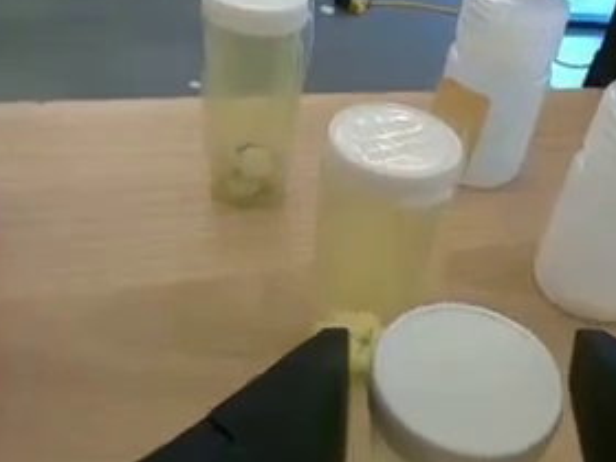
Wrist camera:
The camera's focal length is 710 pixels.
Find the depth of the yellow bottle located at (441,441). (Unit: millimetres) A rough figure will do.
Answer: 86
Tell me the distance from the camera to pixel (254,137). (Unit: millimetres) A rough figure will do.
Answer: 207
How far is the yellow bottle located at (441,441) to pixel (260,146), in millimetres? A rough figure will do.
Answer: 136
